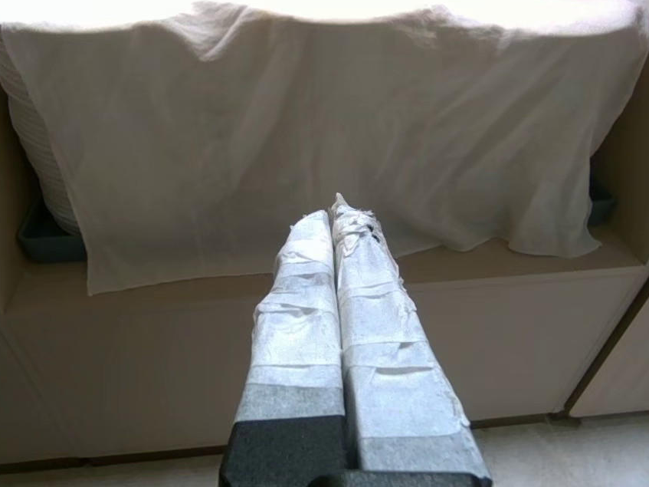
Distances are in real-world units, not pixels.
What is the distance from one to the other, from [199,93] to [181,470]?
25.65 inches

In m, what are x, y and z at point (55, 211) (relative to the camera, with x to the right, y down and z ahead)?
(-0.357, -0.042, 0.624)

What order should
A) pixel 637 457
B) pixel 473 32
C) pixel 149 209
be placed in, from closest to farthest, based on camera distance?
1. pixel 473 32
2. pixel 149 209
3. pixel 637 457

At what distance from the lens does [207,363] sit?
679 mm

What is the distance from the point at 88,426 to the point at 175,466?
18.1 centimetres

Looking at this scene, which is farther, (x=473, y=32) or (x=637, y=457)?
(x=637, y=457)

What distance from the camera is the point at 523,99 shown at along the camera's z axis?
0.59m

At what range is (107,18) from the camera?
48.7 centimetres

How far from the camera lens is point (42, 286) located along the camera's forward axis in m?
0.60

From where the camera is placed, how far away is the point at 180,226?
0.62 m

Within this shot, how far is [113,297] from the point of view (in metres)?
0.60

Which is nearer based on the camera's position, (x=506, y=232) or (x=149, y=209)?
(x=149, y=209)

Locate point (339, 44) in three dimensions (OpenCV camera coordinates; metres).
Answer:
(0.014, -0.210, 0.525)

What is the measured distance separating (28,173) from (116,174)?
18.8cm

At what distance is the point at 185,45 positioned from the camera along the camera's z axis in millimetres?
504

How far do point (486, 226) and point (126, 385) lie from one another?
55.5cm

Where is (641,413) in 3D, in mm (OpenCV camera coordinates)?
(604, 326, 969)

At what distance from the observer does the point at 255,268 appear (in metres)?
0.63

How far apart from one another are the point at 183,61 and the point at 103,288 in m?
0.30

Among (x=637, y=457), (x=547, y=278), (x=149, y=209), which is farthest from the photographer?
(x=637, y=457)

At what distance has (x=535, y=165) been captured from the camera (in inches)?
24.89

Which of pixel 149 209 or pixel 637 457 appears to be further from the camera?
pixel 637 457

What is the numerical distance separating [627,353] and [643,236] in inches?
8.67
